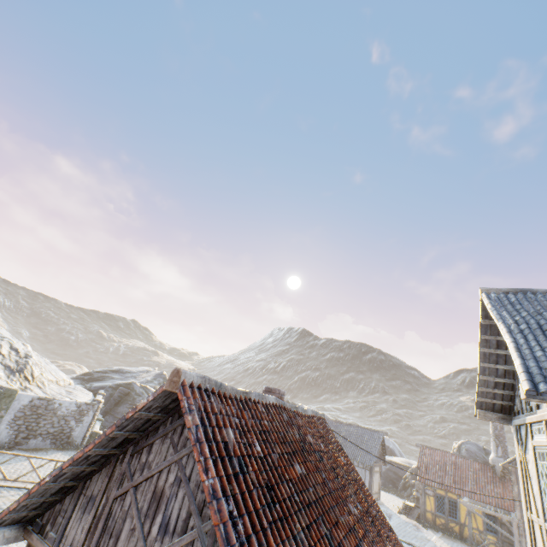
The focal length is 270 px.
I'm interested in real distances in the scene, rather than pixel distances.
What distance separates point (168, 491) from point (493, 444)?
3152 centimetres

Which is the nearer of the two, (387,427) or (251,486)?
(251,486)

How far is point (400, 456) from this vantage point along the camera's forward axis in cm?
4616

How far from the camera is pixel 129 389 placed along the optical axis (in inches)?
1224

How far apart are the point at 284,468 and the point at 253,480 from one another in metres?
1.29

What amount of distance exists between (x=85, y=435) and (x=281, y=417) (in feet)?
70.9

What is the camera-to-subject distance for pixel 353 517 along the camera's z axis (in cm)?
607

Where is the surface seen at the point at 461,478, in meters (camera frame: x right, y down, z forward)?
(16.29, 17.69, 23.64)

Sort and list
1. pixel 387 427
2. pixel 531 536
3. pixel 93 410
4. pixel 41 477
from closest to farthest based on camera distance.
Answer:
pixel 531 536
pixel 41 477
pixel 93 410
pixel 387 427

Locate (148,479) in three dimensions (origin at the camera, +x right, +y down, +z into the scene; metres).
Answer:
(-1.94, 3.19, 4.24)

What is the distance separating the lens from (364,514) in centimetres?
673

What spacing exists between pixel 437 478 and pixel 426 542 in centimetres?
643

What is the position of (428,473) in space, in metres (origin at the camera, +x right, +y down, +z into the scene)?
(13.98, 17.98, 24.64)

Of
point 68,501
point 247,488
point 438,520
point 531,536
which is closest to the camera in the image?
point 247,488

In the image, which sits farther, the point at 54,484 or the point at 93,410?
the point at 93,410

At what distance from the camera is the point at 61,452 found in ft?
59.2

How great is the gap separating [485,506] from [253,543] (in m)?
29.2

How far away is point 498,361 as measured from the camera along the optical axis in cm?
767

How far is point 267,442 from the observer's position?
509cm

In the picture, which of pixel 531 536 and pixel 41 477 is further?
pixel 41 477

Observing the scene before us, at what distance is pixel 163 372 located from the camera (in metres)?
39.9

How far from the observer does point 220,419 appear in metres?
4.30

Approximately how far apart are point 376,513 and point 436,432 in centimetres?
8780
